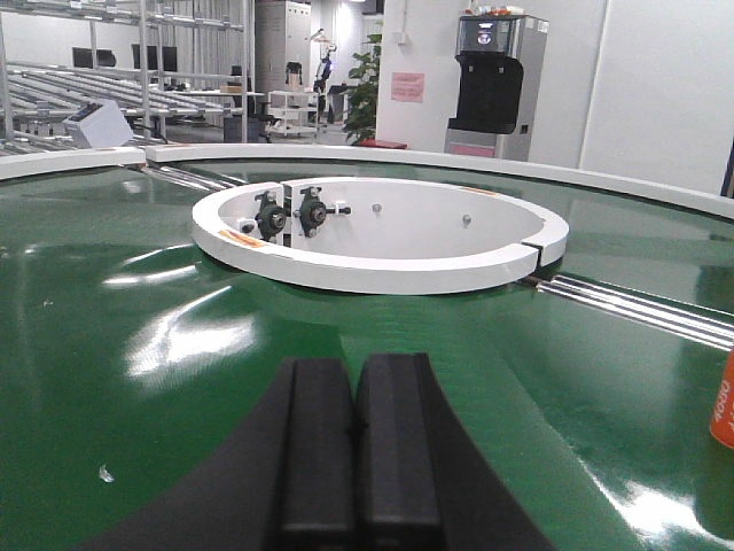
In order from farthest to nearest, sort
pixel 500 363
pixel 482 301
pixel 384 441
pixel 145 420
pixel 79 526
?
pixel 482 301 > pixel 500 363 > pixel 145 420 > pixel 79 526 > pixel 384 441

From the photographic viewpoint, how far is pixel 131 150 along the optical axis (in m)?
1.371

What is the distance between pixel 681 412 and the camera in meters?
0.469

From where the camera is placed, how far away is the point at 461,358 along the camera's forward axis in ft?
1.761

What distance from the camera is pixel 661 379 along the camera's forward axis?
0.522 metres

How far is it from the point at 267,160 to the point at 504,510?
1.576 metres

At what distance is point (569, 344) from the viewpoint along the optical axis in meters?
0.581

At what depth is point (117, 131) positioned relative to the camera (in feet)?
5.733

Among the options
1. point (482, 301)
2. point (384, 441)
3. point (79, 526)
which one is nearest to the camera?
point (384, 441)

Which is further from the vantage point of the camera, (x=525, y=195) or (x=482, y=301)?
(x=525, y=195)

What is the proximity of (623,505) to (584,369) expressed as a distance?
7.27 inches

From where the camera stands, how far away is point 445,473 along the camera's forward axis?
8.5 centimetres

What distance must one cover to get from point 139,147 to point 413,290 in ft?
3.343

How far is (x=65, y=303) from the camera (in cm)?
59.5

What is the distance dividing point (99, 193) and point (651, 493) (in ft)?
3.354

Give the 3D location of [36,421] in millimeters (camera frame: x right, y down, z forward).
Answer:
(-226, 121, 399)

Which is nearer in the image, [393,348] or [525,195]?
[393,348]

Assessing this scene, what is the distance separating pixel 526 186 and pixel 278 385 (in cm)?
143.5

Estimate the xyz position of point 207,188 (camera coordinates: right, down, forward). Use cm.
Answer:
(-31.7, -12.9, 119.1)

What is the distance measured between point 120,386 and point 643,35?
350.5 cm

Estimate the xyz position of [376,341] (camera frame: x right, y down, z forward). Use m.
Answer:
(0.019, 0.091, 0.559)

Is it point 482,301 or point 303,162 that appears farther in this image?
point 303,162

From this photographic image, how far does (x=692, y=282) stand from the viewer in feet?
2.596
